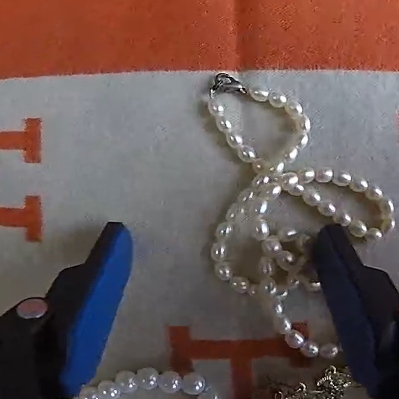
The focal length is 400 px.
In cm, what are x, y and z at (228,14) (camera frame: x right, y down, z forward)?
(1.0, -6.5, 13.1)

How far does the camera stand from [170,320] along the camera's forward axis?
126 mm

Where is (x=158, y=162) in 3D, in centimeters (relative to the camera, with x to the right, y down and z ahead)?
(-1.3, -1.2, 12.9)

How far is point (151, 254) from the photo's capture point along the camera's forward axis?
0.13 metres

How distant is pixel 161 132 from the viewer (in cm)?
12.9

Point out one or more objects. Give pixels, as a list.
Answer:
- white pearl necklace (270, 184)

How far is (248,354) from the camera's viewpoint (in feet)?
0.41

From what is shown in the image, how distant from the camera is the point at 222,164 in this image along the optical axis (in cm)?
12.8

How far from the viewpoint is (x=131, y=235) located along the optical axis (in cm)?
12.6

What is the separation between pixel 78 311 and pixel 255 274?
0.200 feet

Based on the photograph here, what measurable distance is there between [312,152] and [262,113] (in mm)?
21

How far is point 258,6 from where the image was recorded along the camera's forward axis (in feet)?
0.43

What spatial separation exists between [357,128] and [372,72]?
0.02 meters

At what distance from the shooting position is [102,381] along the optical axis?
12.5 cm

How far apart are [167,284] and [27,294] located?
0.163 ft
